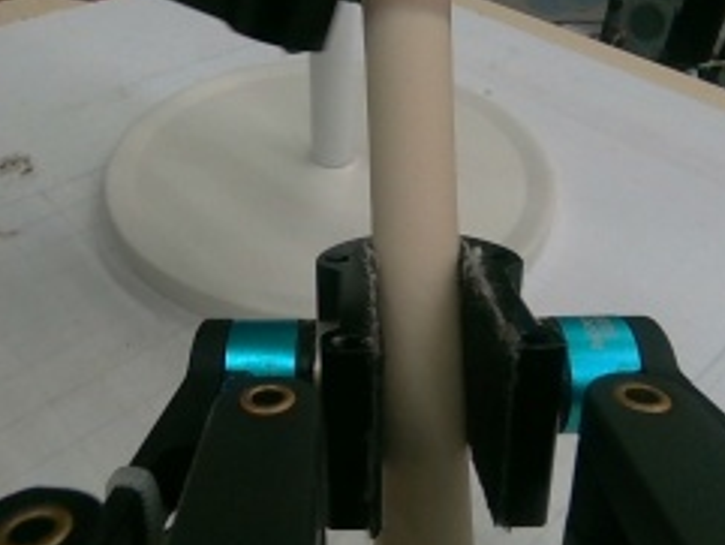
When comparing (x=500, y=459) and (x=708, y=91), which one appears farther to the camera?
(x=708, y=91)

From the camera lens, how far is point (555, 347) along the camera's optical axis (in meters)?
0.072

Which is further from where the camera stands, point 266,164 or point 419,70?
point 266,164

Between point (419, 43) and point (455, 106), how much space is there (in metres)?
0.273

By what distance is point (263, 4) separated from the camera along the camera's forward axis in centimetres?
9.9

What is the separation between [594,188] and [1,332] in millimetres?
269

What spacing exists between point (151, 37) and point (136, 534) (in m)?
0.434

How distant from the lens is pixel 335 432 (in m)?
0.075

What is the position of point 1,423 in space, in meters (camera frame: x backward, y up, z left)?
(-0.210, -0.049, 0.118)

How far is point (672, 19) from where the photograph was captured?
145.4cm

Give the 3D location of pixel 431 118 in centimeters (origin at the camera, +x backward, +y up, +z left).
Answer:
(-8.8, 2.1, -0.9)

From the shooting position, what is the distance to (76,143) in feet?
1.098

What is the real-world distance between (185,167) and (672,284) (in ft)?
0.720

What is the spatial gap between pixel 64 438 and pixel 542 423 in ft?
0.589

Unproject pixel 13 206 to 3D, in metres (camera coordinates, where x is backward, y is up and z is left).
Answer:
(-0.293, 0.030, 0.159)

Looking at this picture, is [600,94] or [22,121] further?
[600,94]

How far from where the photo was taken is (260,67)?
0.381 meters

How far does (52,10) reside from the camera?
18.45 inches

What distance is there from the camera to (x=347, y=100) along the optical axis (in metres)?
0.285

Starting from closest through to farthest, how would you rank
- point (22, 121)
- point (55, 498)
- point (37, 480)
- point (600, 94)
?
1. point (55, 498)
2. point (37, 480)
3. point (22, 121)
4. point (600, 94)

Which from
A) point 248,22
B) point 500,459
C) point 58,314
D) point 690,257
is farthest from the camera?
point 690,257

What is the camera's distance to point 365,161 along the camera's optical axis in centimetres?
31.2
